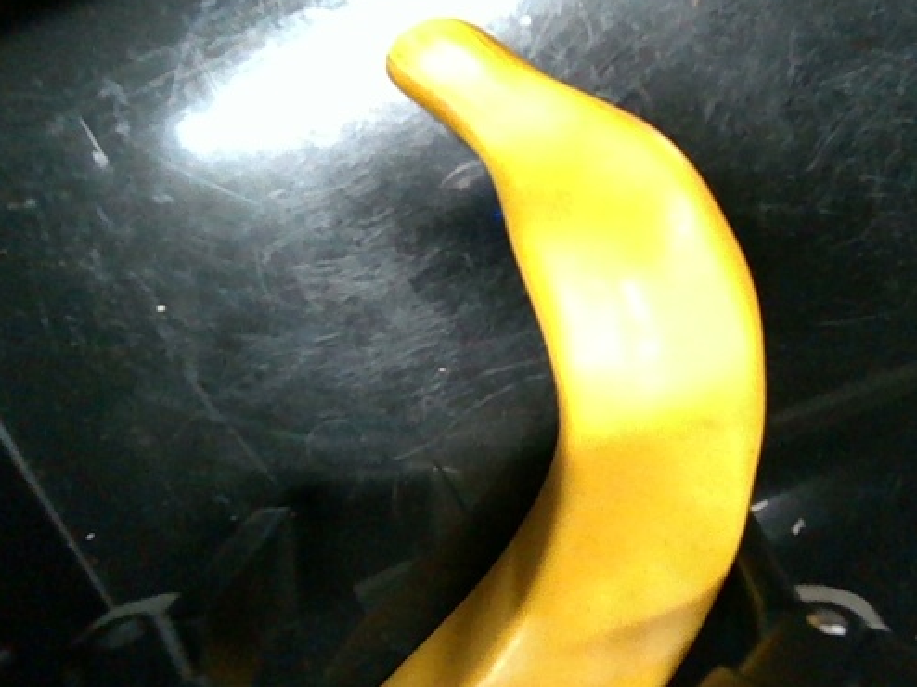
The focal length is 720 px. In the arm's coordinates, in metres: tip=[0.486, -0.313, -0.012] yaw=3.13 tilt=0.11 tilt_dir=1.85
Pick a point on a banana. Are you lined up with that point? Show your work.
Banana: at (596, 596)
Spot straight below the gripper: (506, 523)
Gap right in the picture ≈ 0.017 m
Gap up in the picture ≈ 0.010 m (measured in the arm's xy plane; from this camera angle, the point appears below the landing spot)
Picture right, in the arm's axes = (cos(yaw), sin(yaw)) = (cos(3.13), sin(3.13)) = (-1.000, 0.012)
Picture up, in the arm's axes = (-sin(yaw), cos(yaw)) = (-0.012, -1.000)
Move = gap right * picture right + gap up * picture up = 0.017 * (-1.000, 0.012) + 0.010 * (-0.012, -1.000) = (-0.017, -0.010) m
Goal = tip + move = (0.486, -0.313) + (-0.017, -0.010) = (0.469, -0.323) m
Distance to move = sqrt((-0.017)^2 + (-0.010)^2) = 0.01972 m
Lined up (within 0.02 m)? 0.01972 < 0.02, so yes
